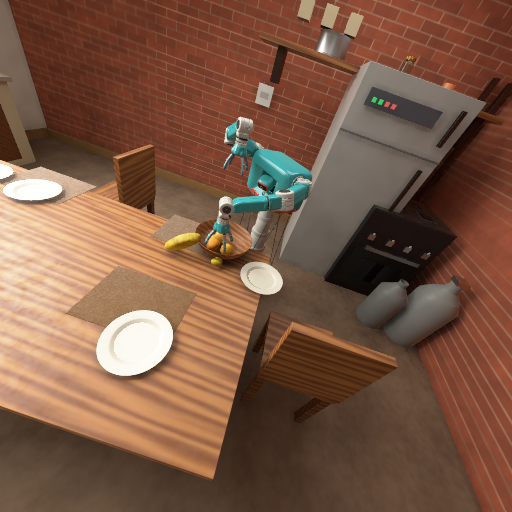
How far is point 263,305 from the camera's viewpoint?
2.097 metres

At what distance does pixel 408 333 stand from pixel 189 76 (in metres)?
3.721

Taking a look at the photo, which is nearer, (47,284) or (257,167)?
(47,284)

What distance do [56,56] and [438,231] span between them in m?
4.904

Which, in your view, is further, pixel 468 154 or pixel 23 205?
pixel 468 154

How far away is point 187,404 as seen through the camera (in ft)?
2.457

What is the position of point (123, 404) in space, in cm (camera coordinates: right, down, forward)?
(-42.9, 48.1, 70.4)

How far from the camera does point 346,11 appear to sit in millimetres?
2069

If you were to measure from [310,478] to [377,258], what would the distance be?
1.874 m

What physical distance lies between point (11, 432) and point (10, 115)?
3194 millimetres

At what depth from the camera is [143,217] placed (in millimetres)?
1427

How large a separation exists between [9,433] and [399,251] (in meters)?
3.042

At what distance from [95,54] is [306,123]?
274.7 centimetres

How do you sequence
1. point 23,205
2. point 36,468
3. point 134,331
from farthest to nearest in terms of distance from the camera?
point 23,205 > point 36,468 > point 134,331

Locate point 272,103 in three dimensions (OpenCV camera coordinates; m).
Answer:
(0.199, -1.838, 2.618)

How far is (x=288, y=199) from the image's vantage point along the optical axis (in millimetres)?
1033

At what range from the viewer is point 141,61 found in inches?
103.76

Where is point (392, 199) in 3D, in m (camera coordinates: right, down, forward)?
(1.250, -0.517, 1.989)

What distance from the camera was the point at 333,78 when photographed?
7.782ft

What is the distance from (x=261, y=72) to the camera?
2466mm

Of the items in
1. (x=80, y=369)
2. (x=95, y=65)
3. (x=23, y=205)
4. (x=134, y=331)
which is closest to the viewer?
(x=80, y=369)

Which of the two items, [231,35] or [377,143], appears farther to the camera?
[231,35]

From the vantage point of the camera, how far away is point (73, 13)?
249.5cm
